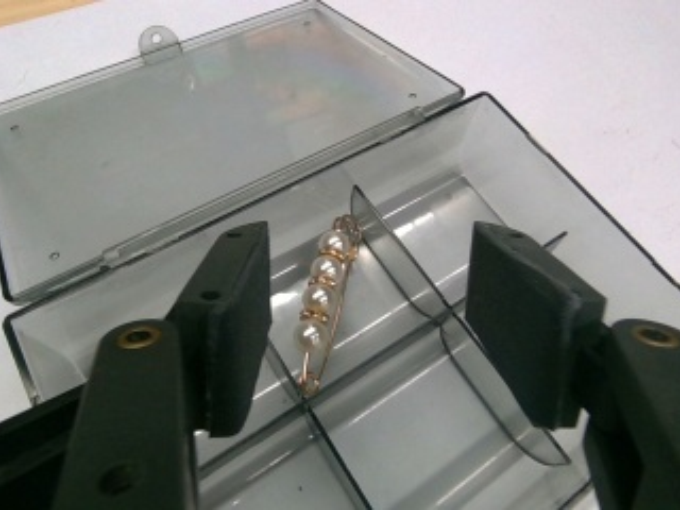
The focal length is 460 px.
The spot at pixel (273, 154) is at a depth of 21.0 cm.
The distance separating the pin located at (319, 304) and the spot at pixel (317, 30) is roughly 16.6 cm.
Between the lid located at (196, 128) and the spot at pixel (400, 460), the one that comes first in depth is the spot at pixel (400, 460).
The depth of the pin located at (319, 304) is 15.7 cm.
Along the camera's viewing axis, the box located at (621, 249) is 15.9 cm out.
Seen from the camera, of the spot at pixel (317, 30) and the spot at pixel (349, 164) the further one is the spot at pixel (317, 30).
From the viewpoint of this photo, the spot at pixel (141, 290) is 15.9 cm away.
